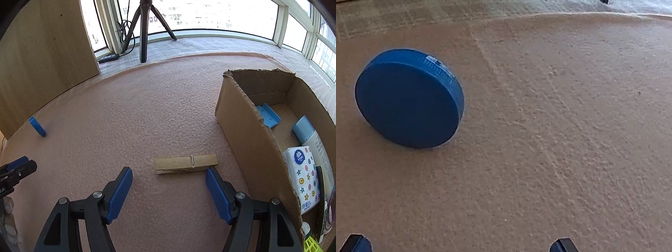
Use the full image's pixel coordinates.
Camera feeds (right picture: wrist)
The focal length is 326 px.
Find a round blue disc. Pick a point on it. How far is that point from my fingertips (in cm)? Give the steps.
Where the fingertips would meet: pixel (459, 239), depth ~ 13.1 cm
Round blue disc: pixel (410, 98), depth ~ 13.5 cm
Forward = object depth - fingertip depth = 13.5 - 13.1 = 0.4 cm
Right of the fingertips ~ -2.1 cm
Down from the fingertips ~ -5.8 cm
Straight-line distance = sqrt(forward**2 + right**2 + down**2) = sqrt(0.4**2 + (-2.1)**2 + (-5.8)**2) = 6.2 cm
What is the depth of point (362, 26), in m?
0.207
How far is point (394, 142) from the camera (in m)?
0.160
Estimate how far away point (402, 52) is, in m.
0.128
